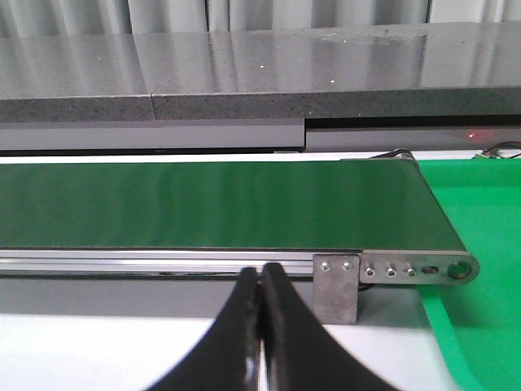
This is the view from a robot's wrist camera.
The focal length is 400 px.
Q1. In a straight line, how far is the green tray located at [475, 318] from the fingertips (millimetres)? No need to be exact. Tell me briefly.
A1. About 269 mm from the green tray located at [475, 318].

